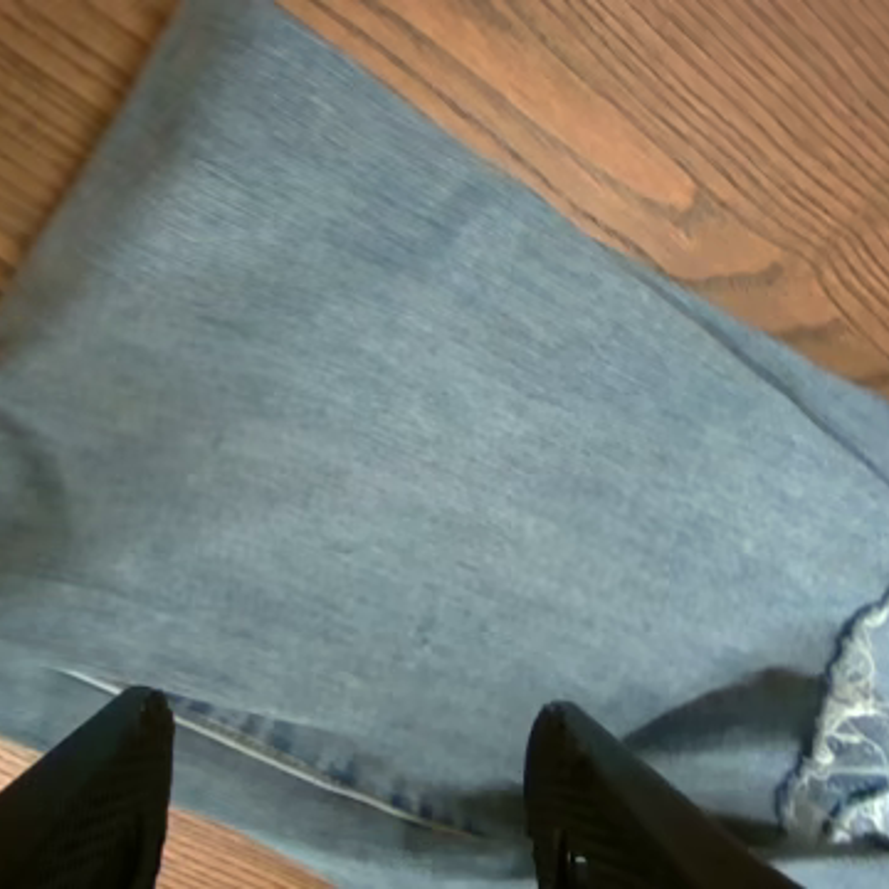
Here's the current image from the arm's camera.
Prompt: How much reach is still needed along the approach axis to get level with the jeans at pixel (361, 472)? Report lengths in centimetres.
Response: 13.9cm

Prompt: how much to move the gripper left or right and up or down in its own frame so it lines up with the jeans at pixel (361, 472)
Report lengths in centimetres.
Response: right 0.2cm / down 3.9cm

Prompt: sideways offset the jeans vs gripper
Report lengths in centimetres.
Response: right 0.2cm

